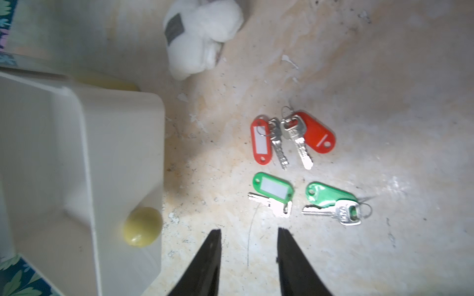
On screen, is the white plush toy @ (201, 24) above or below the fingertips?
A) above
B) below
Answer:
A) above
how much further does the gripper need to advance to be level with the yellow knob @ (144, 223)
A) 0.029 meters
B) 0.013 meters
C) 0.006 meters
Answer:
A) 0.029 meters
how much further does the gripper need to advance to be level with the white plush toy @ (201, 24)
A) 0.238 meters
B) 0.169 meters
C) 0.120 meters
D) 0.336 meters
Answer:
C) 0.120 meters
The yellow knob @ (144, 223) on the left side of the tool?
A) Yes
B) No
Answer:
A) Yes
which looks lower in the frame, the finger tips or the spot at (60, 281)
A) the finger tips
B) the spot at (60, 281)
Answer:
B) the spot at (60, 281)
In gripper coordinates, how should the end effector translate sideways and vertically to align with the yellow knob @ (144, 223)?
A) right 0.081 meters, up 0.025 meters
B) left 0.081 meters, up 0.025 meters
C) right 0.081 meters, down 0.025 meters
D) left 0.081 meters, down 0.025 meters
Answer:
D) left 0.081 meters, down 0.025 meters
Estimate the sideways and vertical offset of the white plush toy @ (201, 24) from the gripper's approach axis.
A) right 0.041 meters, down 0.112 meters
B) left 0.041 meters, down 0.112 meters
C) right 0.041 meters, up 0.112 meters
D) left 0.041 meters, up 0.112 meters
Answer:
D) left 0.041 meters, up 0.112 meters
